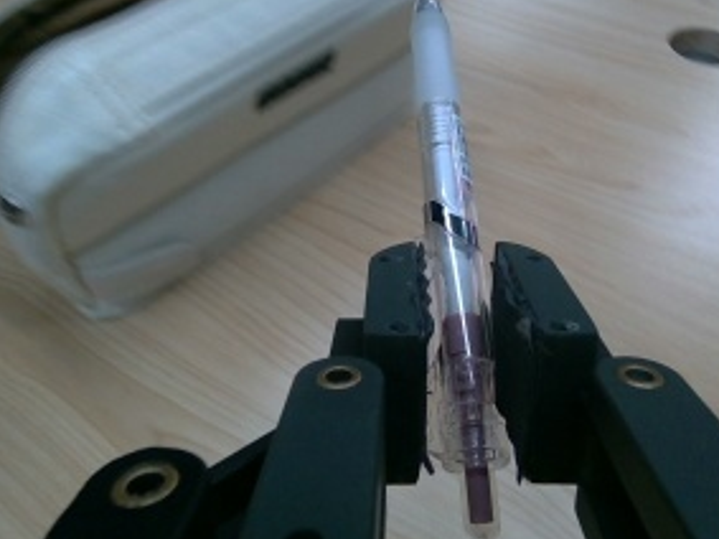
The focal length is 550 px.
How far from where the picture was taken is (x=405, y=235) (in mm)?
262

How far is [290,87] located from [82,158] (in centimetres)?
8.1

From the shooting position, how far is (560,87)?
1.077 feet

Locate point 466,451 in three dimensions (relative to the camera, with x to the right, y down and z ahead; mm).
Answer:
(15, 26, 78)

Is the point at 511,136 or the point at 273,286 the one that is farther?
the point at 511,136

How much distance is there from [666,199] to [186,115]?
0.226 m

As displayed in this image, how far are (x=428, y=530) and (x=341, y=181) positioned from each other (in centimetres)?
17.2

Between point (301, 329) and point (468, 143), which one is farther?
point (468, 143)

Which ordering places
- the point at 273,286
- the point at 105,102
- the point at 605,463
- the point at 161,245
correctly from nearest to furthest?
the point at 605,463, the point at 105,102, the point at 161,245, the point at 273,286

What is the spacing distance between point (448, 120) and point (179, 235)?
0.154 meters

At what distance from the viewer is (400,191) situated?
11.05 inches

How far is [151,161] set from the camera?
18.4 cm

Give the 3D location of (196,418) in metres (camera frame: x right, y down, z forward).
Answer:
(-0.060, 0.055, 0.212)

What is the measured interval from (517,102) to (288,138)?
152mm

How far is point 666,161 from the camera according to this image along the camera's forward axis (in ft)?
0.924

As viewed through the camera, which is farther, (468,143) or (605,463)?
(468,143)

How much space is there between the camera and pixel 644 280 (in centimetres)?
23.5

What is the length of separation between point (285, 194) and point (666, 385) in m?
0.221

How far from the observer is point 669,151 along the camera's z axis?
286 mm

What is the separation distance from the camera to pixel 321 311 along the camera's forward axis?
0.238 metres

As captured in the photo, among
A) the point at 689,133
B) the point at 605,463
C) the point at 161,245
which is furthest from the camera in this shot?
the point at 689,133

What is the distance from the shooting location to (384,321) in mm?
76

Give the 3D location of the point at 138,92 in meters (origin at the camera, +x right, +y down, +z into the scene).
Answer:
(-0.067, -0.054, 0.174)
